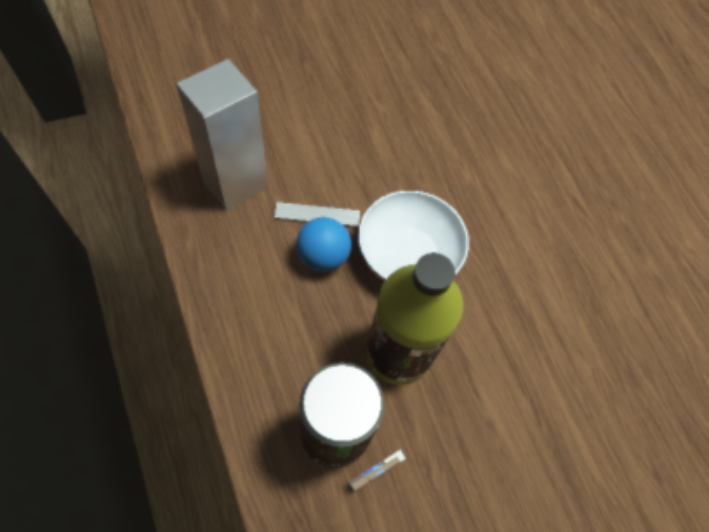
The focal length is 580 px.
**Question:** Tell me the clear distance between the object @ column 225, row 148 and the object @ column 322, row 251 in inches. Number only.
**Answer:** 3

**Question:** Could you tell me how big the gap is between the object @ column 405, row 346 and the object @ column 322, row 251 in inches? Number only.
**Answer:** 3

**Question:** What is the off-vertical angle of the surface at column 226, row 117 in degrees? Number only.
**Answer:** 1

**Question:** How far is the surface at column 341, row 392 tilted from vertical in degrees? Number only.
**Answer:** 90

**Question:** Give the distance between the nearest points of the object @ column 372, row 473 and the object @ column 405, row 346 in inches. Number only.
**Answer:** 3

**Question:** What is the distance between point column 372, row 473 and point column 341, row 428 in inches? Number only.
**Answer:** 4

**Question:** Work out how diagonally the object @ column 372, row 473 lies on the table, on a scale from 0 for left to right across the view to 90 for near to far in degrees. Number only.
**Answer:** 31

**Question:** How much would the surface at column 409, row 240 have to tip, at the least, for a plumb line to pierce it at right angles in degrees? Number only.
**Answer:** 0

